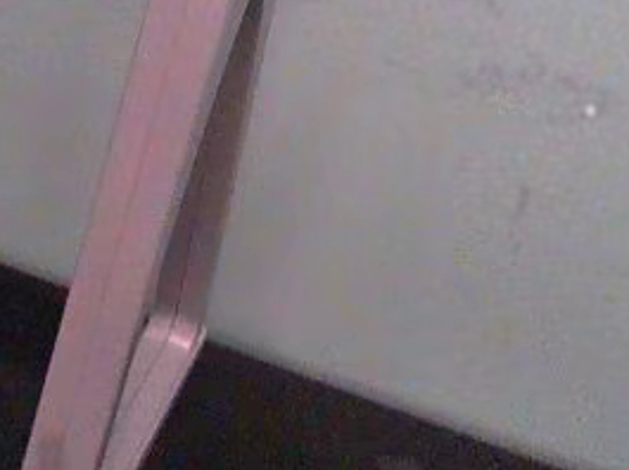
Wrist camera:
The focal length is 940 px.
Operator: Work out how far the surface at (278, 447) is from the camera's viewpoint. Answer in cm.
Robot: 38.3 centimeters
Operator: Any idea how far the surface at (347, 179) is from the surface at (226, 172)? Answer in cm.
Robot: 6.0 centimeters
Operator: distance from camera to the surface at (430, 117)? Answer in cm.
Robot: 37.4 centimeters
